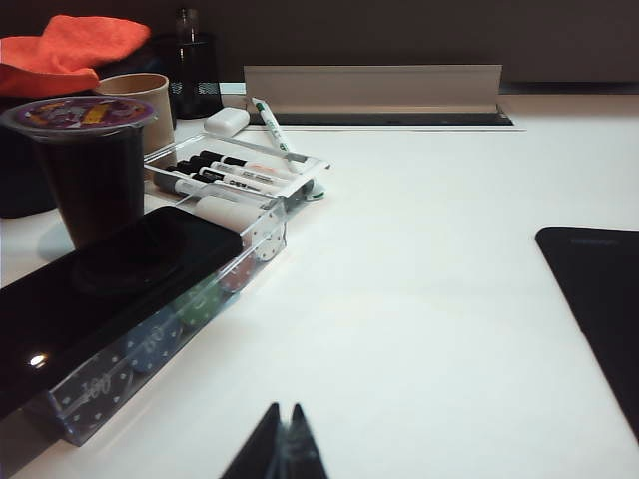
the dark lidded cup at column 91, row 170 left or right of hand: Left.
gripper approach distance the dark lidded cup at column 91, row 170: 21.3 cm.
